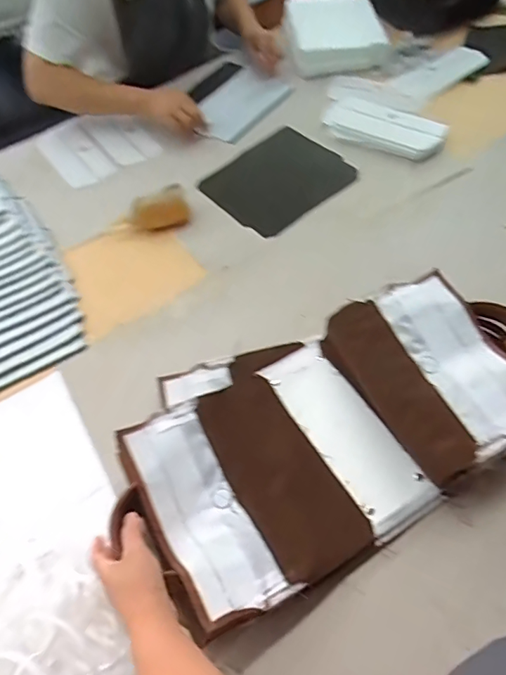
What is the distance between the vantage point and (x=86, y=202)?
36.67 inches

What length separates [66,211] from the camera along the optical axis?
2.993 ft

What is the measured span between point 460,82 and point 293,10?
46.8 centimetres

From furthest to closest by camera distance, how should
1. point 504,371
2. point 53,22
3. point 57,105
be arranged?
point 57,105 > point 53,22 > point 504,371

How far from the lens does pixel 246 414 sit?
1.965 ft

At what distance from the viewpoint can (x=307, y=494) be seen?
54.7 centimetres

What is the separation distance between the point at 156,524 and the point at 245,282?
397 millimetres

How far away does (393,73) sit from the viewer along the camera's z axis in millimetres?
1113

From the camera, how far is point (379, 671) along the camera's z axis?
0.478m

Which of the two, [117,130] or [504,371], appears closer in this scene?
[504,371]

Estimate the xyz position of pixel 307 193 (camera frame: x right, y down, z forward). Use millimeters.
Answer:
(106, -280, 910)

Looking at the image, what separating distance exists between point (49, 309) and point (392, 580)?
643 millimetres

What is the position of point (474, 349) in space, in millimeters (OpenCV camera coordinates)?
(270, 15, 574)

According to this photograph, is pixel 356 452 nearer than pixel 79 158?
Yes

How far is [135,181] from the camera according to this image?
0.962 metres

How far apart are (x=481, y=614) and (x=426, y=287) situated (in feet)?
1.246

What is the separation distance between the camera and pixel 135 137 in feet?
3.395

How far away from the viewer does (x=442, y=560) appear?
0.517 m

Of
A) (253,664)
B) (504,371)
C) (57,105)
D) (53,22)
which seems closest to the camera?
(253,664)

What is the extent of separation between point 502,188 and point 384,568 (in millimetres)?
741

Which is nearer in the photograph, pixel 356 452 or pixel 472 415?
pixel 472 415

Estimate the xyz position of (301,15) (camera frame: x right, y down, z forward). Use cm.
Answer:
(12.2, -80.5, 117.5)

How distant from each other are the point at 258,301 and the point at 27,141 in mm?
672
